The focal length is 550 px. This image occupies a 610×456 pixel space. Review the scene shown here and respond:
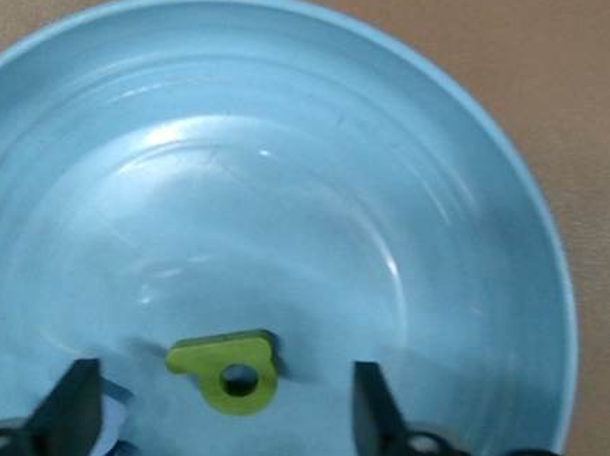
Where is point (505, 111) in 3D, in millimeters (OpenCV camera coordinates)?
(61, -36, 170)

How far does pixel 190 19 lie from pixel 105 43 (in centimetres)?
2.4

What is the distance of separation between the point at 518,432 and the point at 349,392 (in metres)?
0.05

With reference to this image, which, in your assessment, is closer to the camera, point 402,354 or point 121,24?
point 121,24

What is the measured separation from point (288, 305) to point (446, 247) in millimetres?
51

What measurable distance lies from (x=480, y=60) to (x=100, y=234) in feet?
0.42

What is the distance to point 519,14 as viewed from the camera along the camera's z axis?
16.5cm

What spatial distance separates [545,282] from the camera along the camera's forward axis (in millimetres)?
153

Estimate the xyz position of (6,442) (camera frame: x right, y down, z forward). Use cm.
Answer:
(-6.0, 4.3, 10.7)

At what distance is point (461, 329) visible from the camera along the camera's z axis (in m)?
0.17

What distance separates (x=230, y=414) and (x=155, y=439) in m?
0.03

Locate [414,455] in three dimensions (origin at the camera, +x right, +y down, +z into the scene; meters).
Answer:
(0.021, 0.044, 0.112)

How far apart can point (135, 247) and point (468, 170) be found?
101 millimetres

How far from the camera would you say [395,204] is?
0.17m

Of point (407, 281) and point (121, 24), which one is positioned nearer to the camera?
point (121, 24)

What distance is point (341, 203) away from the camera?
16.7 cm

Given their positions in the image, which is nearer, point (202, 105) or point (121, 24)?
point (121, 24)

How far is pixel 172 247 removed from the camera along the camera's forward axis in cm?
16.8

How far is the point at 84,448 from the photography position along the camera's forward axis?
0.454 feet

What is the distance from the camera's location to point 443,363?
175 mm

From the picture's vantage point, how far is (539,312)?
0.16 meters
